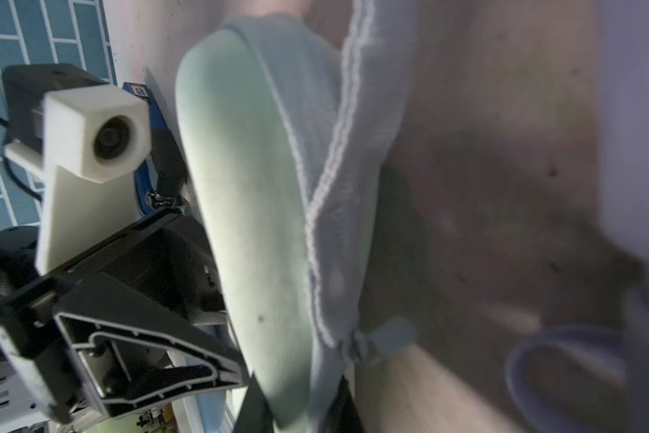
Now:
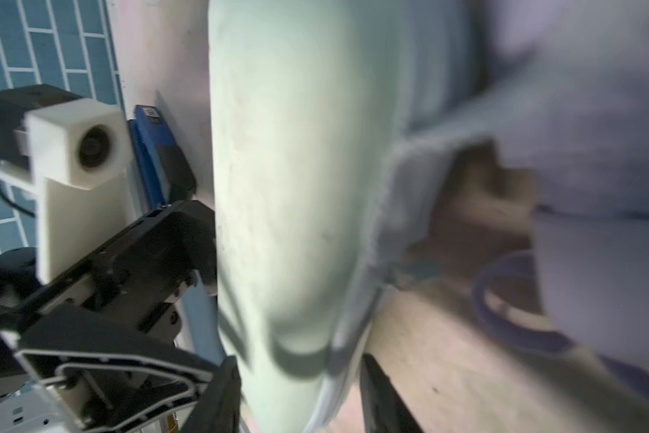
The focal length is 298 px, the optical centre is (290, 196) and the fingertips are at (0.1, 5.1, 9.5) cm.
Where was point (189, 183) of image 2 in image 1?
[179, 173]
